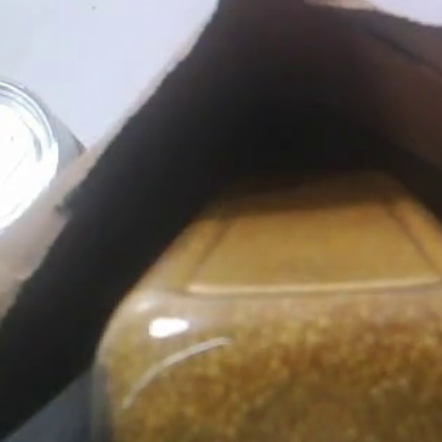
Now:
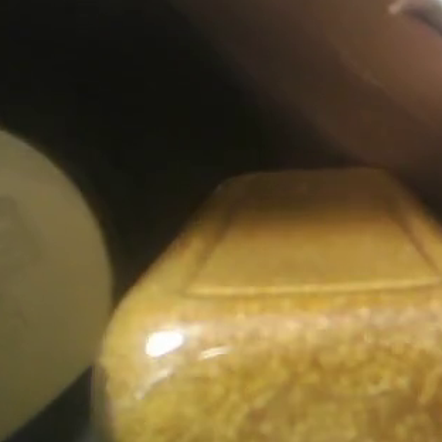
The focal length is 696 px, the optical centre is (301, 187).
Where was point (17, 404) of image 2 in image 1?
out of view
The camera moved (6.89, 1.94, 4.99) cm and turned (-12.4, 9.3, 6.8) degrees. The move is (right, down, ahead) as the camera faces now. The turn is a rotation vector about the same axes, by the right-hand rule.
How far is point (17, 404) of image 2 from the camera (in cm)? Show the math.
Same point in image 1: out of view, so can't triangulate
Estimated depth ~ 17.2 cm
